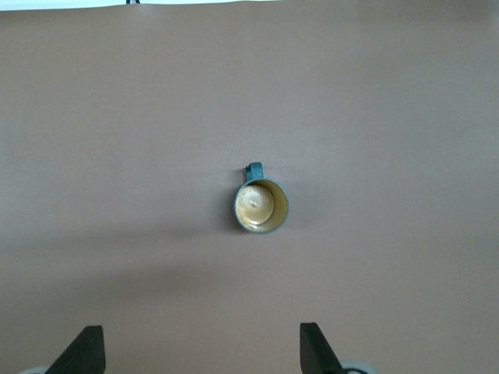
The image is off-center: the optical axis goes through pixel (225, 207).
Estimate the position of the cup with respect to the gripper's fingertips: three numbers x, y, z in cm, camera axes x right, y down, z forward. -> (7.3, -6.6, 41.9)
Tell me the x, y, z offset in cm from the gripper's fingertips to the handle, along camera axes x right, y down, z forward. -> (5.7, -11.7, 36.2)
